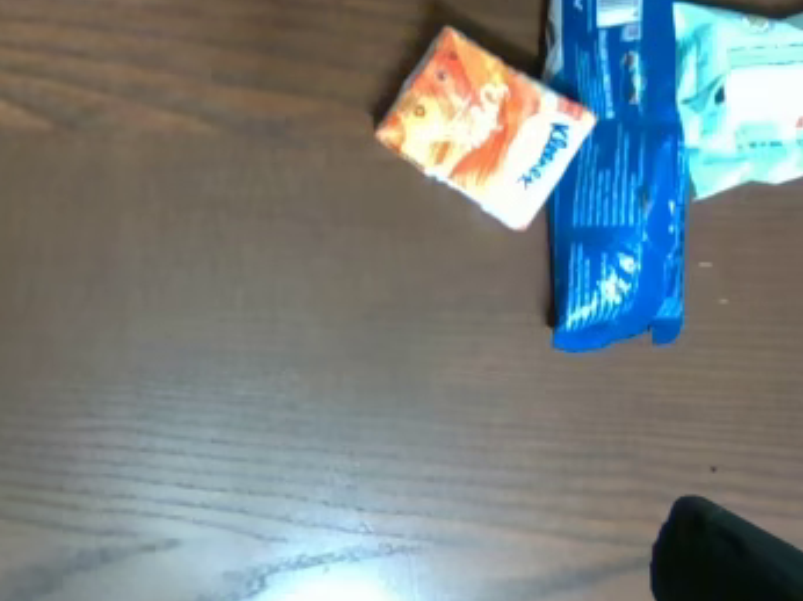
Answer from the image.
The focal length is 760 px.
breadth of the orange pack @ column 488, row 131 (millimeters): 51
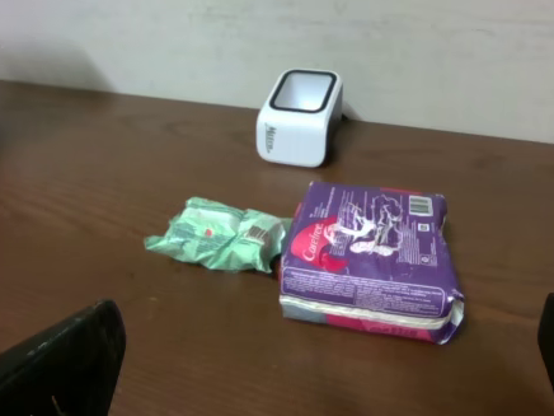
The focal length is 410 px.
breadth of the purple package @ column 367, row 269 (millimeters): 115
